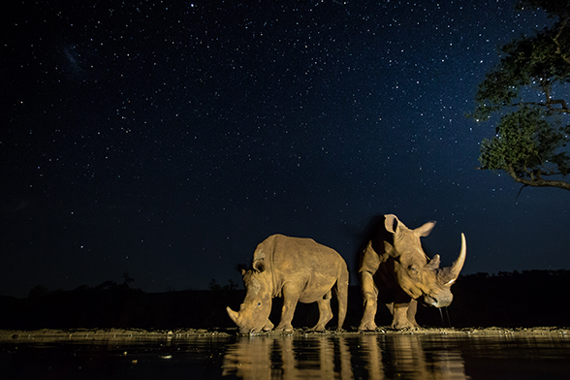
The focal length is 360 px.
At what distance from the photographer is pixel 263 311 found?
29.1ft

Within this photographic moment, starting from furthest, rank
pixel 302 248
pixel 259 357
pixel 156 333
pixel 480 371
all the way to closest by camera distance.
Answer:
pixel 302 248
pixel 156 333
pixel 259 357
pixel 480 371

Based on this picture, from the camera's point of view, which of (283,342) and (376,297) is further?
(376,297)

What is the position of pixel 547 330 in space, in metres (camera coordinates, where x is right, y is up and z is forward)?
(5.55, -2.97, 7.46)

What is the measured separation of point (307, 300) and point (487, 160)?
7.69 meters

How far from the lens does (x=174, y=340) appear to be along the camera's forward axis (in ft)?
21.7

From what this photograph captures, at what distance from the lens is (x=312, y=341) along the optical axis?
5.65m

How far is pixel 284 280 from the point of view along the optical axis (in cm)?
941

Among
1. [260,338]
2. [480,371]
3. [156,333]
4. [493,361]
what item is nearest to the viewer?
[480,371]

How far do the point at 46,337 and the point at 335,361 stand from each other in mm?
7228

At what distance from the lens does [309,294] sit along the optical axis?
10.2 meters

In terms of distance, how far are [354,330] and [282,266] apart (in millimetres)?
2634

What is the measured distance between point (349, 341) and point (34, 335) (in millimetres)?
7046

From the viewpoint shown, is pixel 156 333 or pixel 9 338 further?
pixel 156 333

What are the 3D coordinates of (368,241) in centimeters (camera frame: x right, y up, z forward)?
(252, -156, 1075)

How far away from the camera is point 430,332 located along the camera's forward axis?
8074 mm

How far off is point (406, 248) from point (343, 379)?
766 cm

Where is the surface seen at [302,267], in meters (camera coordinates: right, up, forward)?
(0.50, -2.10, 9.78)

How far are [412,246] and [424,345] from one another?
5.10m

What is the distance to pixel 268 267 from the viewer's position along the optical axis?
369 inches

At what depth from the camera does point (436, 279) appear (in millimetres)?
8252

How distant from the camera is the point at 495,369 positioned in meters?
2.41

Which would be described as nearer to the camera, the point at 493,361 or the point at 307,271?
the point at 493,361
